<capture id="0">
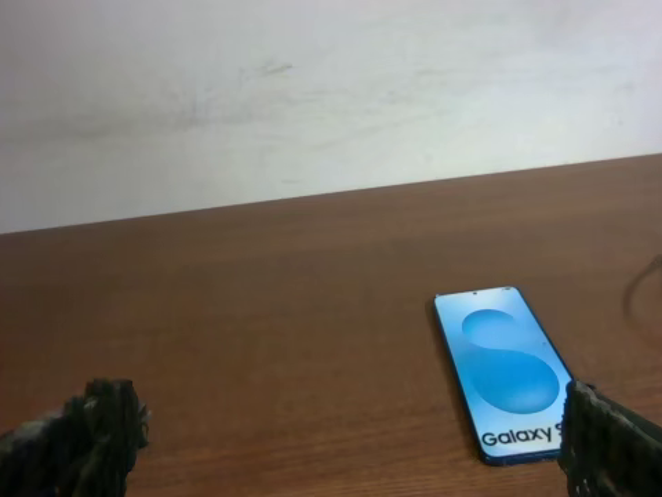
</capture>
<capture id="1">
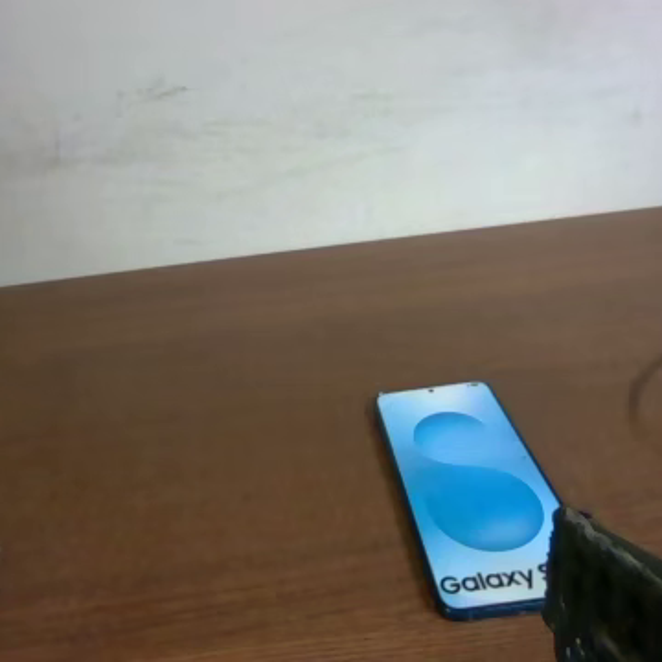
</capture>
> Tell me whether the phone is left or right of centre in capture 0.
right
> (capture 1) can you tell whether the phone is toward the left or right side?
right
